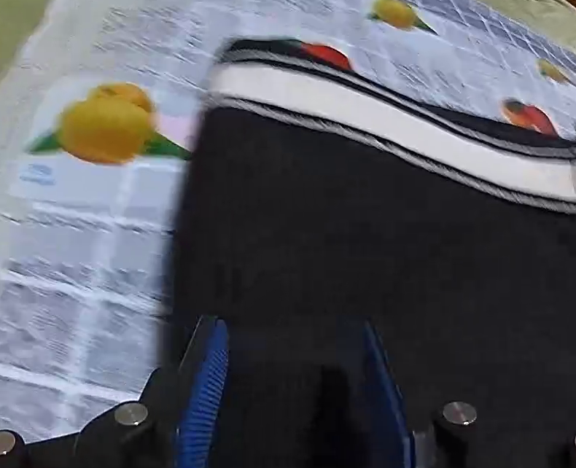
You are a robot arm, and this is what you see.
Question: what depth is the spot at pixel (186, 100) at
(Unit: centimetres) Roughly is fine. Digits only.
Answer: 25

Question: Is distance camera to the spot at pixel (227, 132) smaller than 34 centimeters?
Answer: Yes

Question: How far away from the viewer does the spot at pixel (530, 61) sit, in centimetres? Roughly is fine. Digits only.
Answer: 48

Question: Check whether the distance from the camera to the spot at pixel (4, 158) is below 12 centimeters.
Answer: No

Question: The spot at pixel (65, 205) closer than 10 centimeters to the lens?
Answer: No

